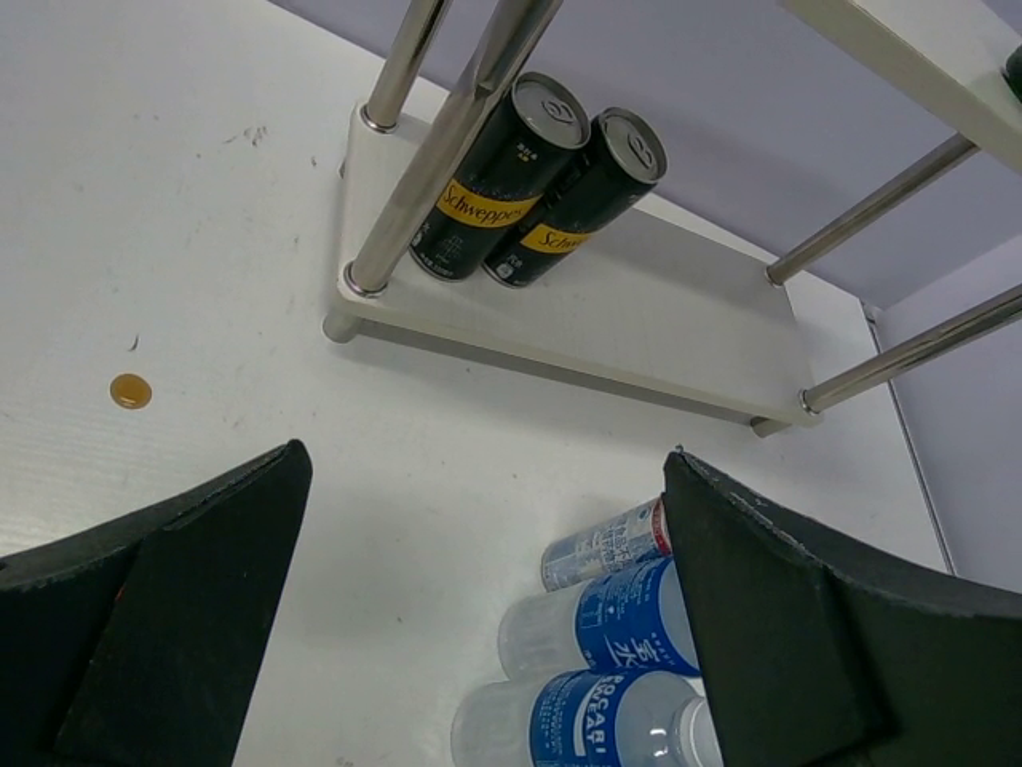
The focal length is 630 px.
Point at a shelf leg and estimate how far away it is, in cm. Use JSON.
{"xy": [519, 23], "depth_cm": 26.0}
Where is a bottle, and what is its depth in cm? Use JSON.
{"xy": [583, 718], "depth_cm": 29.1}
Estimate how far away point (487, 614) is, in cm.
43.2
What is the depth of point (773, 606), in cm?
8.8
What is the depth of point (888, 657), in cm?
6.1
